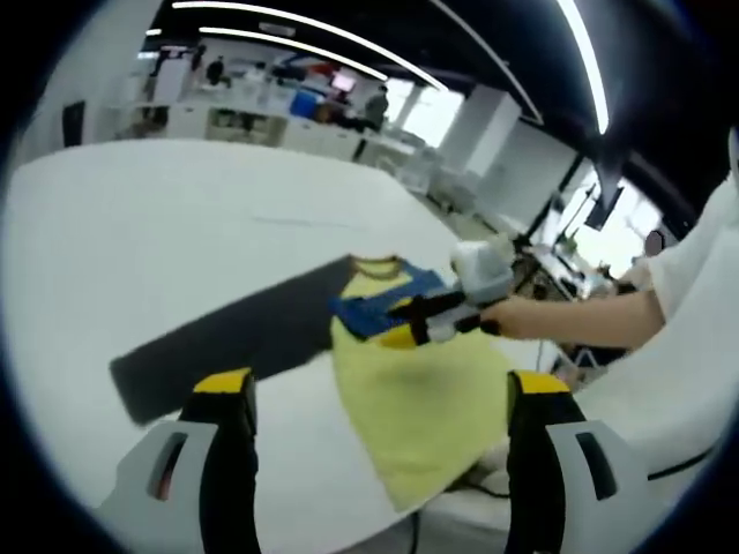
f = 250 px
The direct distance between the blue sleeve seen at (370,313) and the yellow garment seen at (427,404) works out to 17.6 cm.
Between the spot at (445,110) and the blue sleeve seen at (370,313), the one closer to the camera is the blue sleeve seen at (370,313).
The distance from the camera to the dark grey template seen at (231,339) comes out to 25.9 cm.
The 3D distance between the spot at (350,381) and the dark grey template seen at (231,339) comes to 16.2 cm.
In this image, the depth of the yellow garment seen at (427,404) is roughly 30.9 cm.
